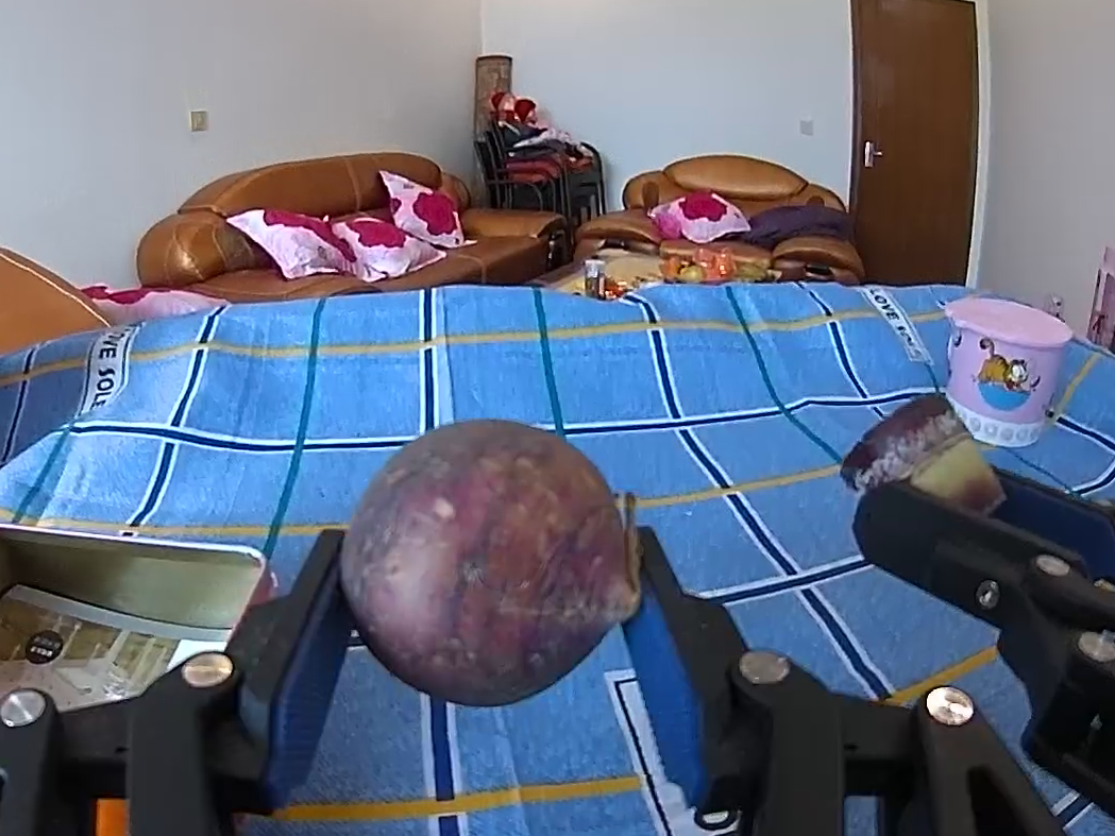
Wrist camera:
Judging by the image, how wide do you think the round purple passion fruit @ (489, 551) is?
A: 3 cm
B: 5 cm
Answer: B
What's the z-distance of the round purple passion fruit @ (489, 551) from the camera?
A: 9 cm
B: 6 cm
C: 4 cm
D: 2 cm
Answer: A
